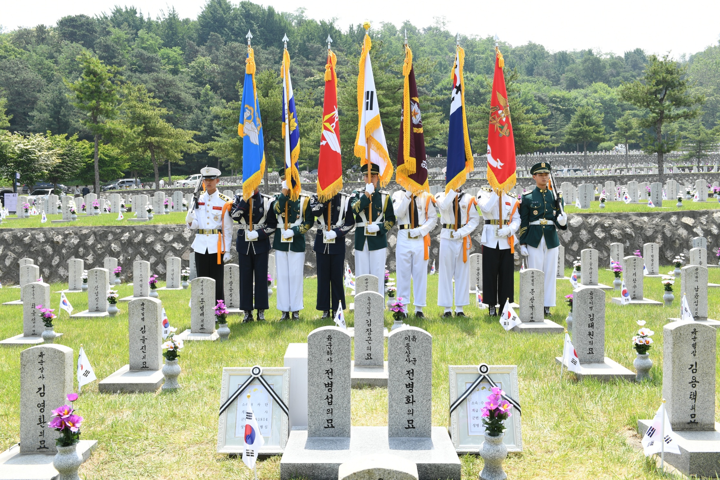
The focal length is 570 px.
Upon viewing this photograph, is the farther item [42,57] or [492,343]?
[42,57]

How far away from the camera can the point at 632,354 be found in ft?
22.9

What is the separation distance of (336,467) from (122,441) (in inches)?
77.6

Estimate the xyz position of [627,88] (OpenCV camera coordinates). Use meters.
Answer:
(13.88, -7.90, 29.41)

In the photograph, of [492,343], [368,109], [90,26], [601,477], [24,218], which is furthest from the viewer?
[90,26]

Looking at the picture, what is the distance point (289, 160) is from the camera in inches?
367

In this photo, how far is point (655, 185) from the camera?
21172mm

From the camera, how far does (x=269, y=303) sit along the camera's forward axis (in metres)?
11.5

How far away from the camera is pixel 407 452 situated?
4172 mm

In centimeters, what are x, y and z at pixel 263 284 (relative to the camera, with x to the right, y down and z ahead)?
(-162, 75, 955)

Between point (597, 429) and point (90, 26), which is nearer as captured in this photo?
point (597, 429)

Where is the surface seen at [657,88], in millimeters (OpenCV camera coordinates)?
(15095, -7720, 28734)

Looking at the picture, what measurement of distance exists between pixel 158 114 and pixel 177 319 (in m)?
24.9

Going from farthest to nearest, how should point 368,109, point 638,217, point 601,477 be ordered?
point 638,217 → point 368,109 → point 601,477

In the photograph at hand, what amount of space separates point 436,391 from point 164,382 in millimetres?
2942

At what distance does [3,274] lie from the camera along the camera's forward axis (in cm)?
1695

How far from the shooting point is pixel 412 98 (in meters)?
9.72

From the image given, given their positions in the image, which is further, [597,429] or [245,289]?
[245,289]

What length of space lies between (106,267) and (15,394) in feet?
30.1

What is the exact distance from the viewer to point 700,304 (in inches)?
343

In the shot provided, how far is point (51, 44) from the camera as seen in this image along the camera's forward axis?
71438 millimetres

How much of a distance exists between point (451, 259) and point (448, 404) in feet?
14.8

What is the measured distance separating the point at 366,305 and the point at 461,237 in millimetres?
3652
